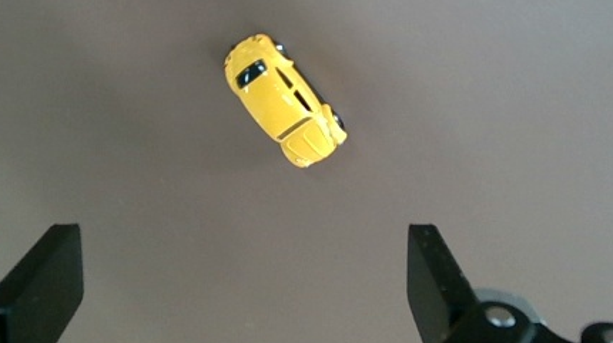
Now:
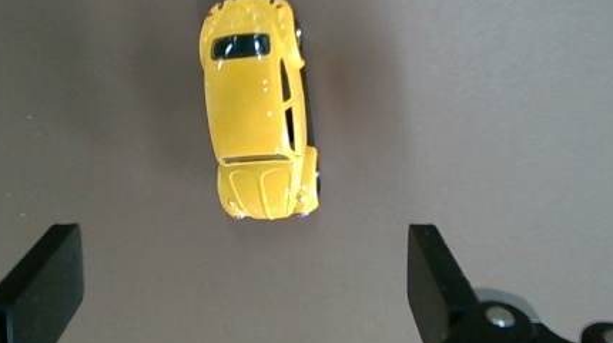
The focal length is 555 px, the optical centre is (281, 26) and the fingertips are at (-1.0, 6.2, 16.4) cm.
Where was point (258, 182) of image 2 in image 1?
[304, 140]
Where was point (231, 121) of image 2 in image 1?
[270, 116]
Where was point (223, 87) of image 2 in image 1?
[255, 101]
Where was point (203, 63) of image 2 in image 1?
[237, 94]
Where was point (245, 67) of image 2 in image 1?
[260, 83]
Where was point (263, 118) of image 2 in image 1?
[284, 104]
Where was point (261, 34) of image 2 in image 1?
[259, 60]
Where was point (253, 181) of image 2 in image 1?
[301, 141]
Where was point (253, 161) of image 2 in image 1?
[293, 130]
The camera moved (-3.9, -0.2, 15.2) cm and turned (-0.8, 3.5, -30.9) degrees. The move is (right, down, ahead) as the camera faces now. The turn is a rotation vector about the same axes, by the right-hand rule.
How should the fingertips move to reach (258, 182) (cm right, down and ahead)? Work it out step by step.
Same point in image 1: (304, 140)
Lens distortion: small
Without the rotation = (304, 140) rotated by (0.8, -3.5, 30.9) degrees = (212, 119)
Shift in y = 119 - 182 = -63 px
Pixels from centre = 119 - 26 = 93 px
Depth = (focal length * move down - pixels from centre * move ahead) / shift = (555 * (-0.2) - 93 * 15.2) / (-63) = (-111 - 1413.6) / (-63) = -1524.6 / (-63) = 24.2 cm
Right of the camera = (x - centre x) * depth / focal length = (258 - 281) * 24.2 / 555 = -1.0 cm
Down from the camera = (y - centre y) * depth / focal length = (182 - 26) * 24.2 / 555 = 6.8 cm
Offset = (right, down, depth) - fingertips = (-1.0, 6.8, 24.2) - (-1.0, 6.2, 16.4) = (0.0, 0.6, 7.8) cm
Is that point where the fingertips would close? no
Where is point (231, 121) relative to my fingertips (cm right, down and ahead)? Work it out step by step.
Same point in image 1: (270, 116)
Lens distortion: small
Without the rotation = (270, 116) rotated by (0.8, -3.5, 30.9) degrees = (195, 81)
Shift in y = 81 - 121 = -40 px
Pixels from centre = 81 - 26 = 55 px
Depth = (focal length * move down - pixels from centre * move ahead) / shift = (555 * (-0.2) - 55 * 15.2) / (-40) = (-111 - 836) / (-40) = -947 / (-40) = 23.7 cm
Right of the camera = (x - centre x) * depth / focal length = (231 - 281) * 23.7 / 555 = -2.1 cm
Down from the camera = (y - centre y) * depth / focal length = (121 - 26) * 23.7 / 555 = 4.1 cm
Offset = (right, down, depth) - fingertips = (-2.1, 4.1, 23.7) - (-1.0, 6.2, 16.4) = (-1.1, -2.1, 7.3) cm
Is that point where the fingertips would close? no
